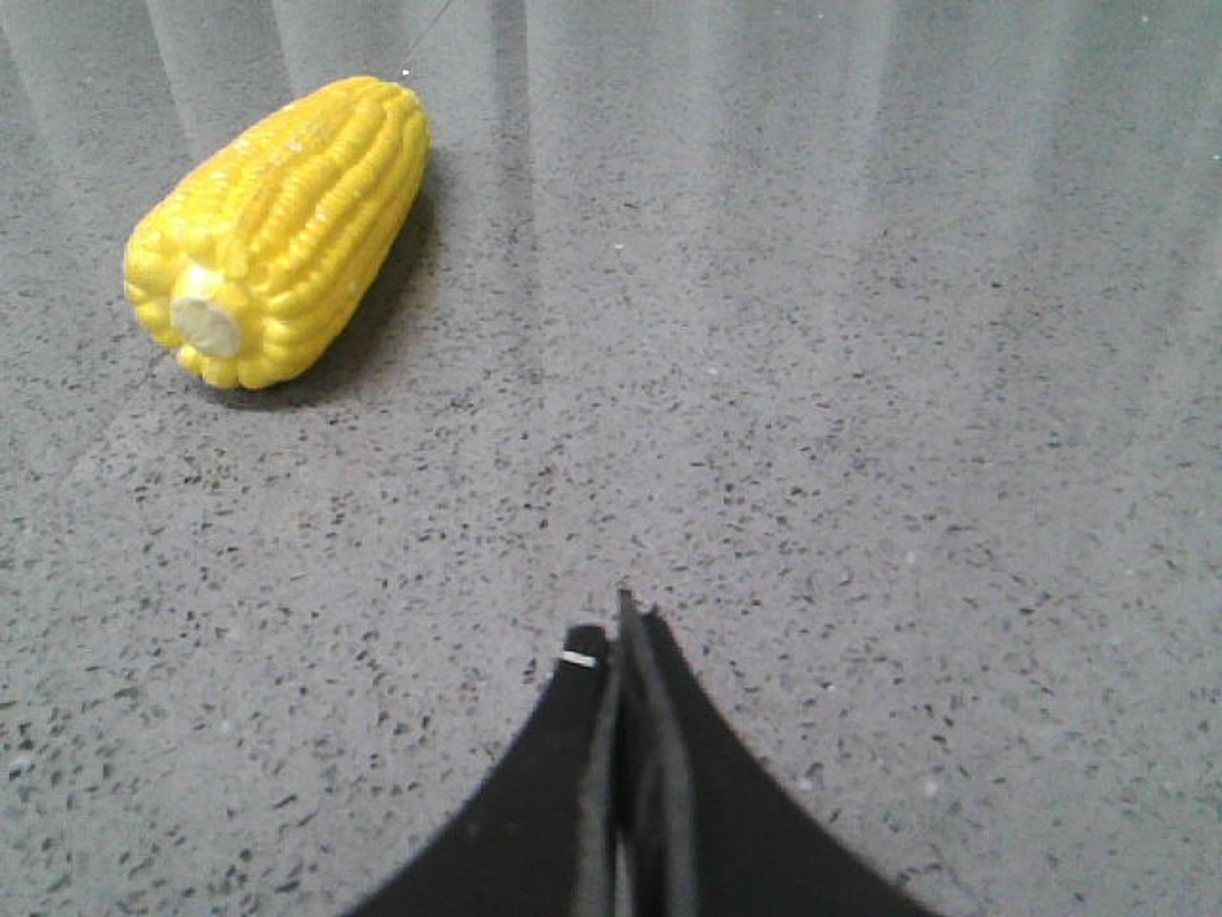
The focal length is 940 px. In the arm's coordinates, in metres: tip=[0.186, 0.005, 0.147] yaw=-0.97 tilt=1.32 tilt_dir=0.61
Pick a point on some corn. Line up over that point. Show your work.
Corn: pixel (283, 226)
Spot straight below the gripper: (639, 883)
Gap right in the image: about -0.079 m
Gap up in the image: about 0.136 m
Image right, in the arm's axes = (cos(yaw), sin(yaw)) = (cos(-0.97), sin(-0.97)) = (0.565, -0.825)
Image up, in the arm's axes = (-sin(yaw), cos(yaw)) = (0.825, 0.565)
Move = gap right * image right + gap up * image up = -0.079 * (0.565, -0.825) + 0.136 * (0.825, 0.565) = (0.068, 0.142) m
New position = tip + move = (0.186, 0.005) + (0.068, 0.142) = (0.254, 0.147) m
Length of the move = sqrt(0.068^2 + 0.142^2) = 0.157 m
Lined up before moving (within 0.02 m)? 0.157 >= 0.02, so no
